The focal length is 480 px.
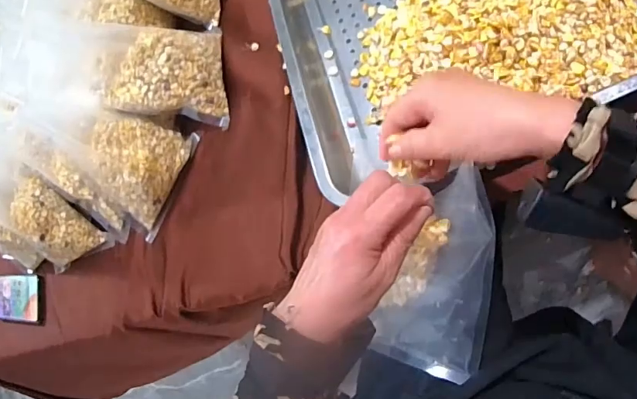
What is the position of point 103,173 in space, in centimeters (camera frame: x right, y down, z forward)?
(-26.6, -2.6, 54.4)

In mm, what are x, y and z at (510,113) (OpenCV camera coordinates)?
(108, -48, 251)

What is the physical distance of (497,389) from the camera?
40.0cm

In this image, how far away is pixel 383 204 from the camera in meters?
0.308

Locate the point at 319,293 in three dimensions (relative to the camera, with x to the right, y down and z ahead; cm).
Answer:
(0.0, 6.2, 31.6)

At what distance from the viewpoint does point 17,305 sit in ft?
2.325

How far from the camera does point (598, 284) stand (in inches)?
36.78

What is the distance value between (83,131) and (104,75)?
3.05 inches

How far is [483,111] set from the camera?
260 millimetres

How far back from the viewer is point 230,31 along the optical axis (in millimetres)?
609

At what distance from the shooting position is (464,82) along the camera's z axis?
0.275 m

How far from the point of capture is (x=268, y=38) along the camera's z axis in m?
0.575

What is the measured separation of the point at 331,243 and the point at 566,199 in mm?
153

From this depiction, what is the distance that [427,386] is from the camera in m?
0.434
